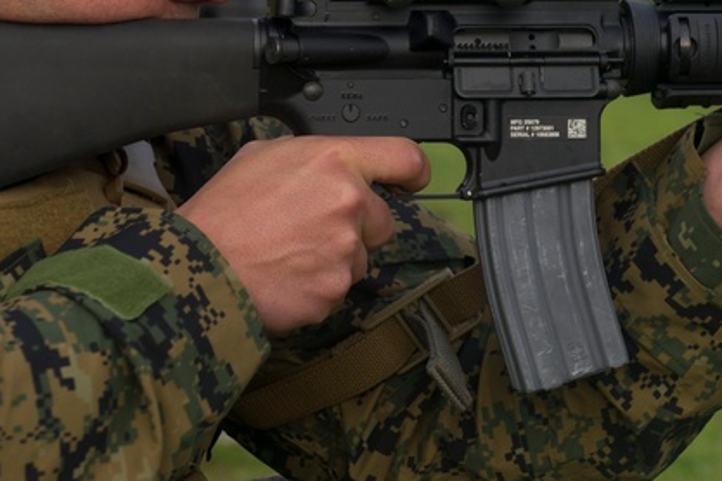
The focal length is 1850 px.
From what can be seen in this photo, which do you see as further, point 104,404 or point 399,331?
point 399,331

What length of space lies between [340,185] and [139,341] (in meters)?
0.45

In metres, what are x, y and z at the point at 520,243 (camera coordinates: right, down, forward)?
(0.28, 0.00, 3.30)

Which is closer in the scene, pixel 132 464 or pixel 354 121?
pixel 132 464

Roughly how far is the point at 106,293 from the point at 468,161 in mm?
914

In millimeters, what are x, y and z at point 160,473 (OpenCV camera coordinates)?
(-290, 335, 2691)

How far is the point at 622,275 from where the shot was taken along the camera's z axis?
10.8 ft

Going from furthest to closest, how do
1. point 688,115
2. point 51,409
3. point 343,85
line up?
point 688,115 → point 343,85 → point 51,409

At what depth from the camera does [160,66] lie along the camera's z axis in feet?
10.0

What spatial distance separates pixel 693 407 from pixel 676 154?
0.44 meters

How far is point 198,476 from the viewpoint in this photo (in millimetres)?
3365

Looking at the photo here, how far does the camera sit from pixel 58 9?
3.01 meters

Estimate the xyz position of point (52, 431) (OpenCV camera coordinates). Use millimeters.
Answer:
(-424, 262, 2559)

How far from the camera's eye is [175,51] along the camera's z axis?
3072 mm

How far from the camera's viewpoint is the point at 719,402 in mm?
3297

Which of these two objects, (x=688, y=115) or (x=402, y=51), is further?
(x=688, y=115)

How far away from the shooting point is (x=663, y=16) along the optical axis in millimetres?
3341

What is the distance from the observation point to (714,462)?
6.29m

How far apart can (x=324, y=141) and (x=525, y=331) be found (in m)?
0.52

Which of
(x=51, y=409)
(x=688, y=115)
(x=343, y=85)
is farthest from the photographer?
(x=688, y=115)

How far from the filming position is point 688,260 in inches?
126

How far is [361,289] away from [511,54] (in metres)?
0.56

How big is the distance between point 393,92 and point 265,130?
2.01 ft
